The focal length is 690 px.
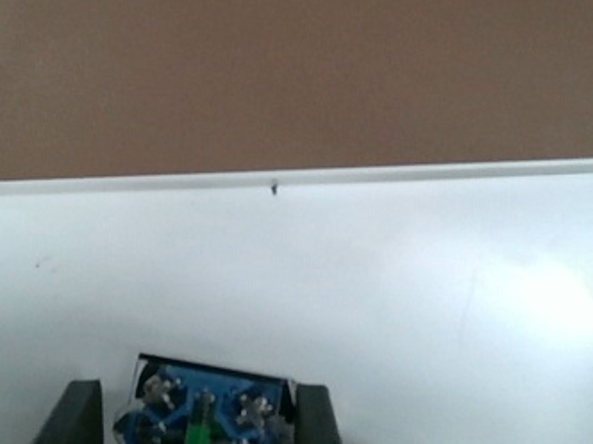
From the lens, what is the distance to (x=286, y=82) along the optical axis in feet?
1.33

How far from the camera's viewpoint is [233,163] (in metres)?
0.40

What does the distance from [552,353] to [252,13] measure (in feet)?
0.99

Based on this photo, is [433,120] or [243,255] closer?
[243,255]

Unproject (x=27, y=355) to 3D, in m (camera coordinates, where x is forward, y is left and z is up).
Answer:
(0.191, 0.075, -0.037)

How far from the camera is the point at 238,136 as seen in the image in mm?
404

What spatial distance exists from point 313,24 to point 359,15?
0.03 meters

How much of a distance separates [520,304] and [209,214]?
0.259 ft

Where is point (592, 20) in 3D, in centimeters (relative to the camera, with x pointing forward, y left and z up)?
(39.4, -16.7, 11.5)

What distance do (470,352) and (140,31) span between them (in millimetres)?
322

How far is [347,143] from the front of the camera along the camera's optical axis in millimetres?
397

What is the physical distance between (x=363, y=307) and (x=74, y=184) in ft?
0.28

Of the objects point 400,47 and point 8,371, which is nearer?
point 8,371

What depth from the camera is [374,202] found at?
17.1 centimetres

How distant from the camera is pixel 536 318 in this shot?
172 mm

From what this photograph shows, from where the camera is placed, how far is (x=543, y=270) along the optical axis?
6.73 inches

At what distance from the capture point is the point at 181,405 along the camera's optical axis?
15.5cm

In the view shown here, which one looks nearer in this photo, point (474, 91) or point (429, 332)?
point (429, 332)

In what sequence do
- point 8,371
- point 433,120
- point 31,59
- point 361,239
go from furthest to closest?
point 31,59, point 433,120, point 8,371, point 361,239

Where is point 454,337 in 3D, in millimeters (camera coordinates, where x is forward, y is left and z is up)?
(172, -38, -28)

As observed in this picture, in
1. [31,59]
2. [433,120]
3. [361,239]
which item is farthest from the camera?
[31,59]

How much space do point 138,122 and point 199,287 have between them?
0.837 feet

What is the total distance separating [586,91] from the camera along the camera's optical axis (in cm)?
38.9
